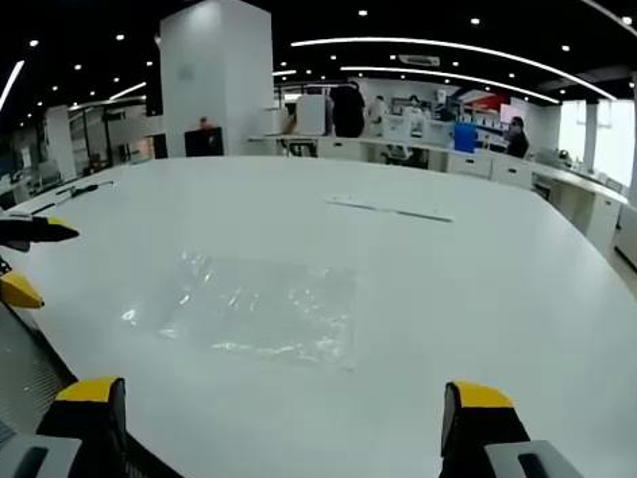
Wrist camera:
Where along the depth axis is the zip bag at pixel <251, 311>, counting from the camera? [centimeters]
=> 29.7 cm.
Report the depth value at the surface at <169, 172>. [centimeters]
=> 110.9 cm.
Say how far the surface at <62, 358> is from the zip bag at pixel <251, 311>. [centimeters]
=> 22.2 cm.
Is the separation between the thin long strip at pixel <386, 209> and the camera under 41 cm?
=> Nope.
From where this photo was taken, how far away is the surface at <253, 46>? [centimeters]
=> 282.1 cm.
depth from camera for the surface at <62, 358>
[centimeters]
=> 18.7 cm.
